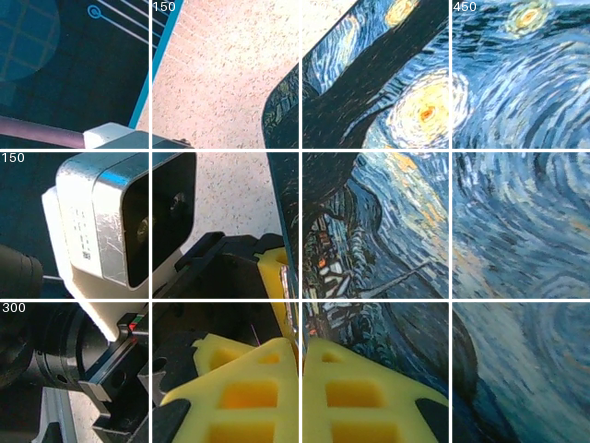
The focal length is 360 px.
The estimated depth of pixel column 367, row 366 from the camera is 2.9 in.
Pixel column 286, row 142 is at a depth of 6.2 in.
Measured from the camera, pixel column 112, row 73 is 22.9 in away.
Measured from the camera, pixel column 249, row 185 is 11.2 in away.
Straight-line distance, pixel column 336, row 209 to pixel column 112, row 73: 23.8 in.
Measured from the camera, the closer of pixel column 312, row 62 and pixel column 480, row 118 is pixel column 480, row 118.
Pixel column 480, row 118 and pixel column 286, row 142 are 3.3 in apart.
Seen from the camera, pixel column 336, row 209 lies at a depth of 4.8 in.
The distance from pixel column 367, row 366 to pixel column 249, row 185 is 8.9 in.
